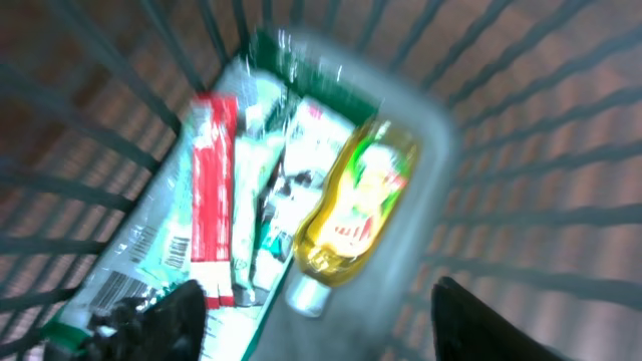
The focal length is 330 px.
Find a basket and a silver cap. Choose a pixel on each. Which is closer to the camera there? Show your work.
Basket: at (527, 64), depth ≈ 22.2 cm
Silver cap: at (306, 292), depth ≈ 25.4 cm
Compare the depths: 22.2 < 25.4
Closer to the camera: basket
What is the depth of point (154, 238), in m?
0.24
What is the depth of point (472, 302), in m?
0.08
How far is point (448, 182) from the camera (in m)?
0.30
